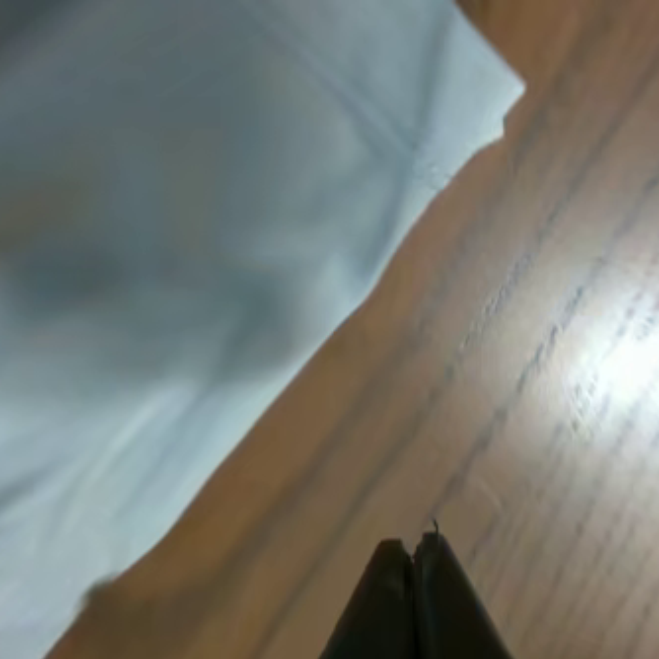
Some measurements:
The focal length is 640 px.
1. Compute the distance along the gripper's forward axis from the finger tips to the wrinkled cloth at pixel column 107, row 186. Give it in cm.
5.4 centimetres
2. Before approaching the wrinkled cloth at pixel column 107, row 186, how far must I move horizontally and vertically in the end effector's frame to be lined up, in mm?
left 58 millimetres / up 49 millimetres
